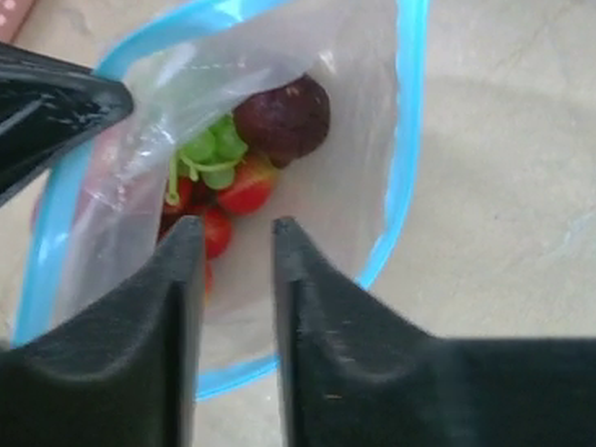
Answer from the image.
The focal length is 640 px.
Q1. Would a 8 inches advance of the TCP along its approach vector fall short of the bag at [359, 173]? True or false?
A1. false

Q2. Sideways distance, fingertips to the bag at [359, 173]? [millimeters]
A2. right by 69 millimeters

